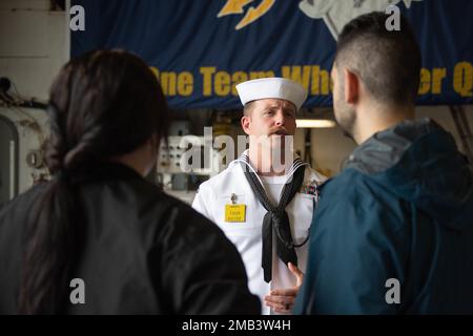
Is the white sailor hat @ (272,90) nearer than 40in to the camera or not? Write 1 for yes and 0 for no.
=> 0
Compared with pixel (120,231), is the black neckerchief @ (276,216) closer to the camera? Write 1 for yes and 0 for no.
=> 0
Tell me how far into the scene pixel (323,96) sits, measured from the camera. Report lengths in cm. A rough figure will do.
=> Pixel (323,96) lies at roughly 352cm from the camera.
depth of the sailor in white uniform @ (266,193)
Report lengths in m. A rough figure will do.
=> From the viewpoint of this photo, the sailor in white uniform @ (266,193) is 2.50m away.
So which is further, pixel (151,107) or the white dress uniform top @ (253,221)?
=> Given pixel (151,107) and the white dress uniform top @ (253,221), the farther one from the lens is the white dress uniform top @ (253,221).
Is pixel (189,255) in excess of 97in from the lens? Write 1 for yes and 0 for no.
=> 0
